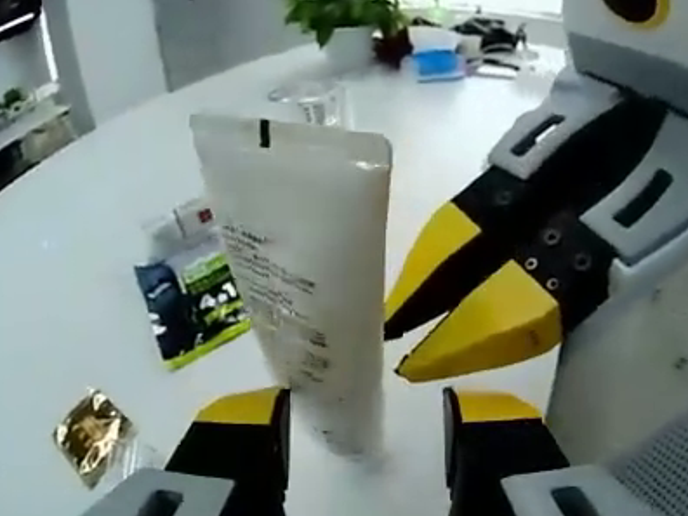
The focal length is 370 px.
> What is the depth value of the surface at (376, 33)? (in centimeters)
92 cm
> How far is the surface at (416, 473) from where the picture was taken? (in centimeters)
18 cm
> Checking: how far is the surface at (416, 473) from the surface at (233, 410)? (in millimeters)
137 mm
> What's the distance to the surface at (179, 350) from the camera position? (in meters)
0.26 m
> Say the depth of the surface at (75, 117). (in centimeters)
211 cm
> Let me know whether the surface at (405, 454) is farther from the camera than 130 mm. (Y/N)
Y
